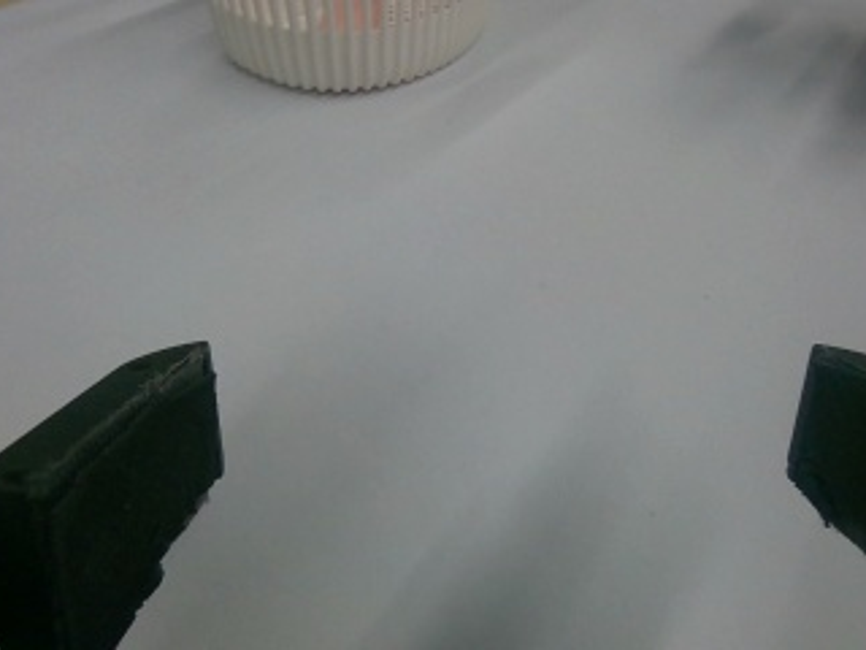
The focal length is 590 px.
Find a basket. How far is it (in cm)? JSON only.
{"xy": [339, 47], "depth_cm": 25.8}
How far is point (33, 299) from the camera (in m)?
0.198
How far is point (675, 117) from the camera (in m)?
0.291
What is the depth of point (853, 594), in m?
0.154
